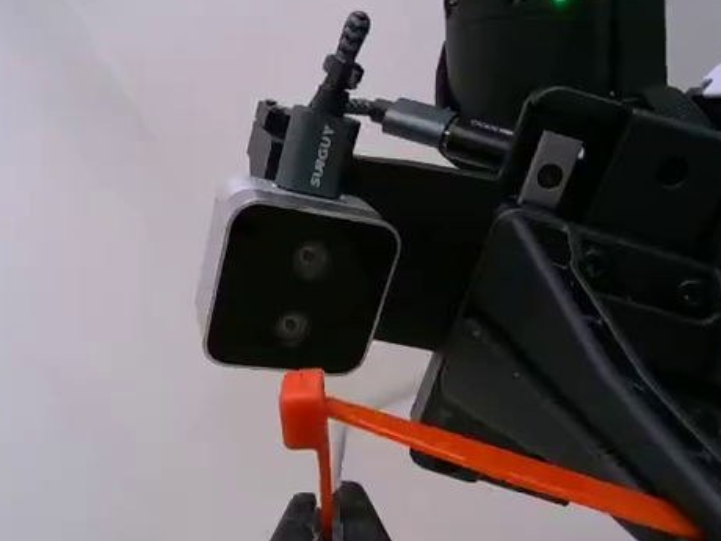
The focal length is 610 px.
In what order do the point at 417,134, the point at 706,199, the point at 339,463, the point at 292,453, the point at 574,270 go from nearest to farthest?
the point at 574,270, the point at 706,199, the point at 417,134, the point at 292,453, the point at 339,463

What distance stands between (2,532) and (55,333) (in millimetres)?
202

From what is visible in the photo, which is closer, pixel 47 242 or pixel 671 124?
pixel 671 124

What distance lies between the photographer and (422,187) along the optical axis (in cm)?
15.7

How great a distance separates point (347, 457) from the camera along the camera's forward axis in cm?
99.3

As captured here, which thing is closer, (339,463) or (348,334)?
(348,334)

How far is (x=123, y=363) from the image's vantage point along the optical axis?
650 mm

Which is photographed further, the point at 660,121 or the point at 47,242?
the point at 47,242

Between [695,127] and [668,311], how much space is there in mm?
43

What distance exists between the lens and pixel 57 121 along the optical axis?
2.425 ft

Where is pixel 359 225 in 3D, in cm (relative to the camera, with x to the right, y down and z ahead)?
(0.0, -1.1, 14.5)

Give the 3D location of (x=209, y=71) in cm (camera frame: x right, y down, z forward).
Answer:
(-21.6, -28.3, 87.0)

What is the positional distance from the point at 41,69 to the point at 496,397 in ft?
2.651

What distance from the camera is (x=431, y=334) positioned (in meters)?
0.170

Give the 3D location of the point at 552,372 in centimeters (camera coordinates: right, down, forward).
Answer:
(3.6, 1.9, 11.7)

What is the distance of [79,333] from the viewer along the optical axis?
0.613 m

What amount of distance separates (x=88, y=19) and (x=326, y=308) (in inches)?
34.29

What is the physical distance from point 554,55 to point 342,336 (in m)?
0.124

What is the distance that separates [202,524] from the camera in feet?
2.102

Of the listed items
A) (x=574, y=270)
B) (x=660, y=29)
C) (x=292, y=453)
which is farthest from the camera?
(x=292, y=453)

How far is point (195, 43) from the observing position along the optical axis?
0.857 metres

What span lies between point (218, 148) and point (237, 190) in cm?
81.2

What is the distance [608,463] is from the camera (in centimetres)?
10.1
